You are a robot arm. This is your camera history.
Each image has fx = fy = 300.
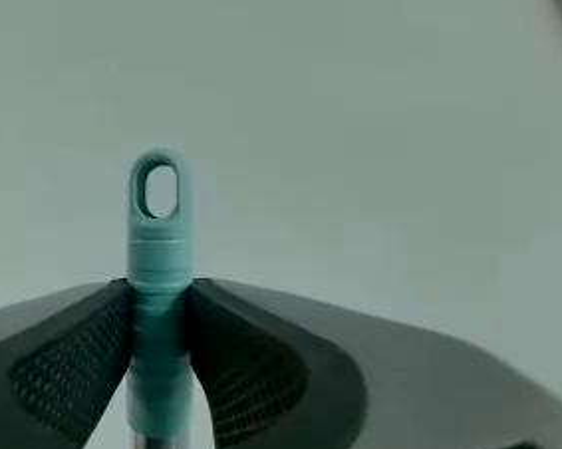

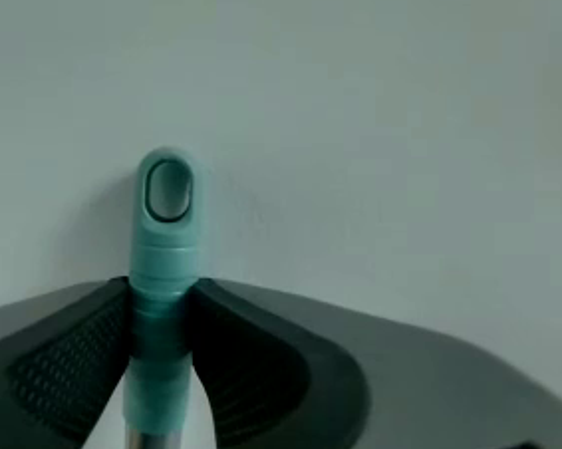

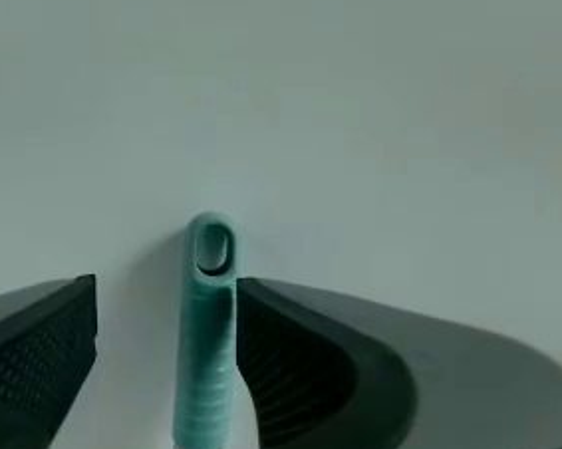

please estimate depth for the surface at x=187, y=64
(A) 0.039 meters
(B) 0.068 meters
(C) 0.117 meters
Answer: C
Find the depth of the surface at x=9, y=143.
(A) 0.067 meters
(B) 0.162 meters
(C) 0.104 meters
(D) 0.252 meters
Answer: C
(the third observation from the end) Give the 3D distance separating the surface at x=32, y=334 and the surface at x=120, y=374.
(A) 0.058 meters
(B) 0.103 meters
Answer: A
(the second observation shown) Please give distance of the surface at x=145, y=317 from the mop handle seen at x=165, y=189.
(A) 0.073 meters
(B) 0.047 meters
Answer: B
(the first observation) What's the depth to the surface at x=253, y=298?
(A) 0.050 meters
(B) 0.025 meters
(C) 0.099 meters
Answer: C
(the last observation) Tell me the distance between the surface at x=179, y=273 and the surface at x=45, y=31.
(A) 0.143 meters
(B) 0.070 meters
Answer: A
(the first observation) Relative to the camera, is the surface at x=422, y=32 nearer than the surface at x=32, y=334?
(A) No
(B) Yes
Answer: A
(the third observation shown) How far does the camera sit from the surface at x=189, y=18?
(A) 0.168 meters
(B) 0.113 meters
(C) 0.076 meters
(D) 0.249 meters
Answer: B
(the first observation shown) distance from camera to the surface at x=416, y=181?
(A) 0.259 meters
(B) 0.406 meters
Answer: A
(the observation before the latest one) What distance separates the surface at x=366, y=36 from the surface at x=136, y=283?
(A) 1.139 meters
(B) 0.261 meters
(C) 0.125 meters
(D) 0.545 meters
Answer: C
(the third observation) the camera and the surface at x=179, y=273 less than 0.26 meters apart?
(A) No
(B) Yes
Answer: B
